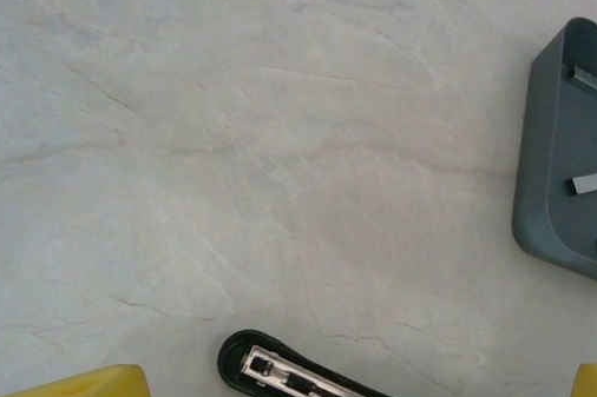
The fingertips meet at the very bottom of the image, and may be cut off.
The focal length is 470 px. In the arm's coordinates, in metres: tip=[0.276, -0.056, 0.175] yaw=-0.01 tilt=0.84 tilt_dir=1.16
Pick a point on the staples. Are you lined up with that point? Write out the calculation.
Staples: at (590, 183)
Spot straight below the gripper: (241, 373)
Error right in the picture ≈ 0.247 m
Error up in the picture ≈ 0.129 m
Picture right, in the arm's axes = (cos(yaw), sin(yaw)) = (cos(-0.01), sin(-0.01)) = (1.000, -0.010)
Picture up, in the arm's axes = (-sin(yaw), cos(yaw)) = (0.010, 1.000)
Move = error right × picture right + error up × picture up = 0.247 × (1.000, -0.010) + 0.129 × (0.010, 1.000) = (0.248, 0.127) m
Target = tip + move = (0.276, -0.056) + (0.248, 0.127) = (0.524, 0.071) m
Length of the move = √(0.248² + 0.127²) = 0.279 m
Lined up (within 0.02 m)? 0.279 ≥ 0.02, so no
